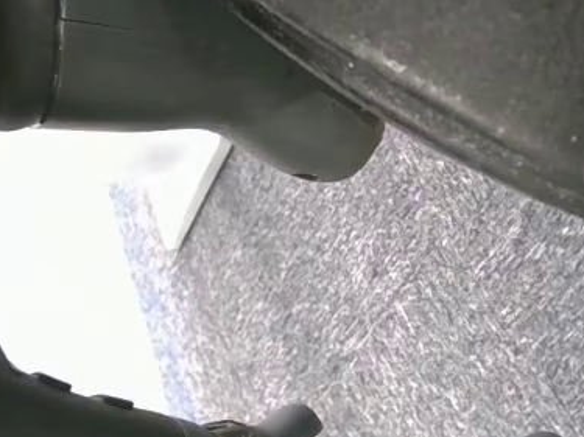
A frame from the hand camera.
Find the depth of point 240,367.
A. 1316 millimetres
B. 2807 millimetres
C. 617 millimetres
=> A
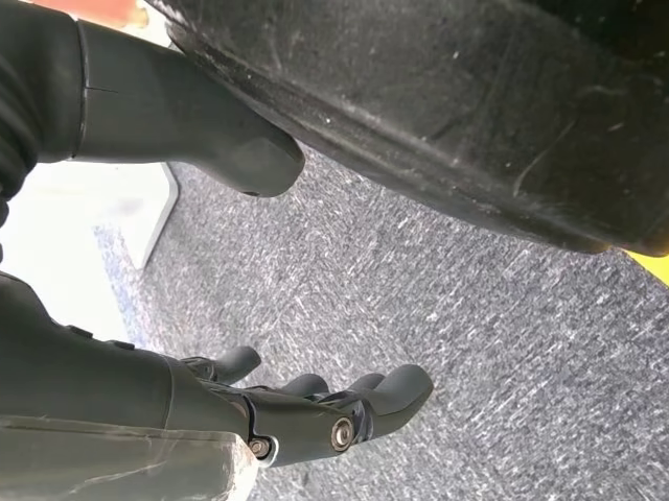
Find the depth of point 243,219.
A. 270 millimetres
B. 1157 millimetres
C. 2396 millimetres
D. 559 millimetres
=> B
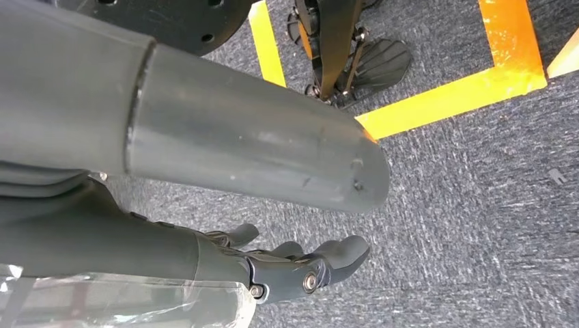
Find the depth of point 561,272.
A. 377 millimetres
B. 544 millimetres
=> A
